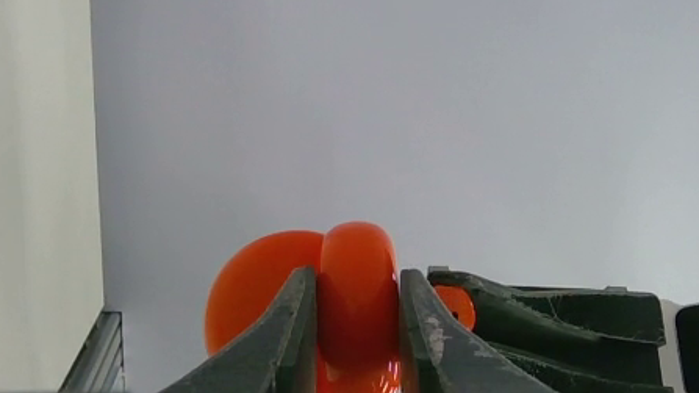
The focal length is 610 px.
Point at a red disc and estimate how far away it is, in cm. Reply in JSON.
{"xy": [355, 284], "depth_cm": 14.0}
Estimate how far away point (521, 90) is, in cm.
78.0
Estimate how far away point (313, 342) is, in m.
0.095
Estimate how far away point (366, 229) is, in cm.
15.1
